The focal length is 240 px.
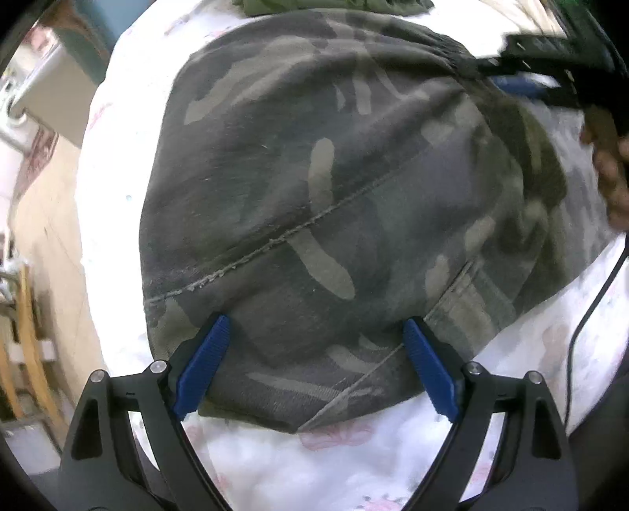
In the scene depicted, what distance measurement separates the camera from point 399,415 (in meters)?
0.120

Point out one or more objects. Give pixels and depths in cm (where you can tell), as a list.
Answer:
- white flowered bed sheet (315, 472)
- camouflage pants (334, 204): 11.1 cm
- tan floor (43, 220)
- black cable (598, 299)

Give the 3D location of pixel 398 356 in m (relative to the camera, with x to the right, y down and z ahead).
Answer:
(0.041, 0.052, 0.109)

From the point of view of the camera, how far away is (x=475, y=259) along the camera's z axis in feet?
0.379

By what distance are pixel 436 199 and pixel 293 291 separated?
3.38 inches

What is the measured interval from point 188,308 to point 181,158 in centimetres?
7.8

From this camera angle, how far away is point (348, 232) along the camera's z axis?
0.111m

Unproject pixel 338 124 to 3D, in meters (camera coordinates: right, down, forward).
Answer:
(0.012, -0.067, 0.113)

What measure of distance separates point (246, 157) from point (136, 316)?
12.6 centimetres

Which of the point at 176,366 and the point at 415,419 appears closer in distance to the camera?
the point at 176,366

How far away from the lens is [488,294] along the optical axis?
114 millimetres

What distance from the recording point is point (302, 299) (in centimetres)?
10.8

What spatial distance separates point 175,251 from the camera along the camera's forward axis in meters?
0.105

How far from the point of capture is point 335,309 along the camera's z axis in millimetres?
109

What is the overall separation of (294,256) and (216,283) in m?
0.038

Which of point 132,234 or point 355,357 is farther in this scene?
point 132,234

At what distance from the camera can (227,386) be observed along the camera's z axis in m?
0.101

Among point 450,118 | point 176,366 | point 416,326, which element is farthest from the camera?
point 450,118
